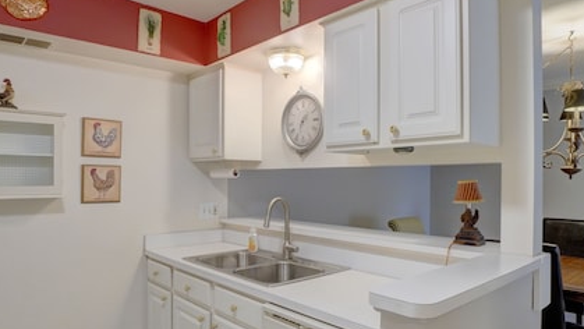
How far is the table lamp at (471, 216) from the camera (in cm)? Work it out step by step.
Edge pixels: (470, 180), (469, 245)
True size ≈ 31.3 cm
Size in the image = √((470 − 469)² + (245 − 180)²) = 65 px
Focal length ≈ 400 px
Depth = focal length × true size / size in the image = 400 × 31.3 / 65 = 192.6 cm
